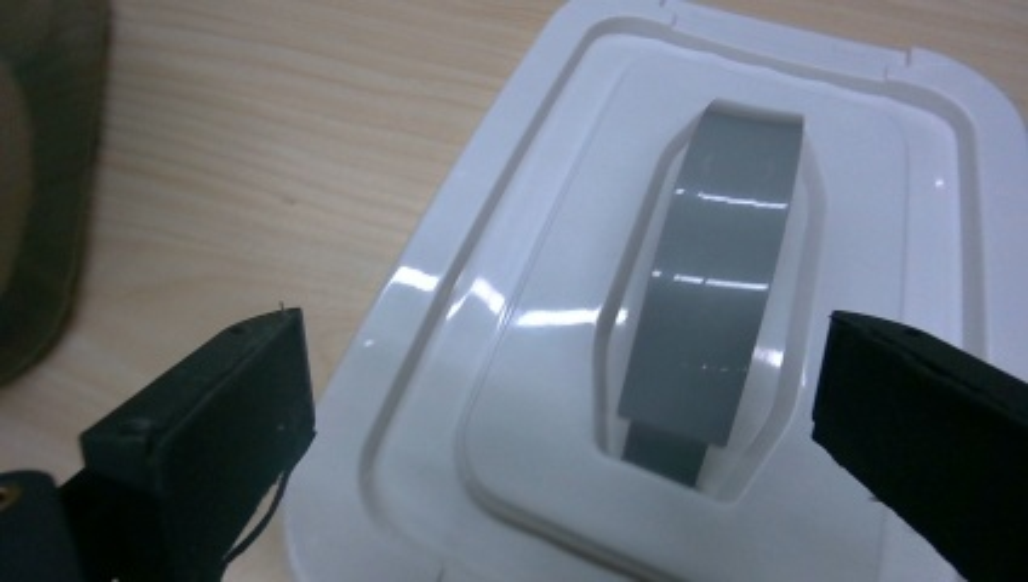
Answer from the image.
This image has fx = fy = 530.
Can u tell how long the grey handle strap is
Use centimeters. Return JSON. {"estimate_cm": 9.4}
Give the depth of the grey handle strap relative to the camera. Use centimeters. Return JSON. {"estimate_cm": 11.4}
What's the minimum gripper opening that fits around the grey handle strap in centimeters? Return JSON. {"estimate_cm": 2.4}
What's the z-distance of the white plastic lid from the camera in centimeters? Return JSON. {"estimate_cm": 11.6}
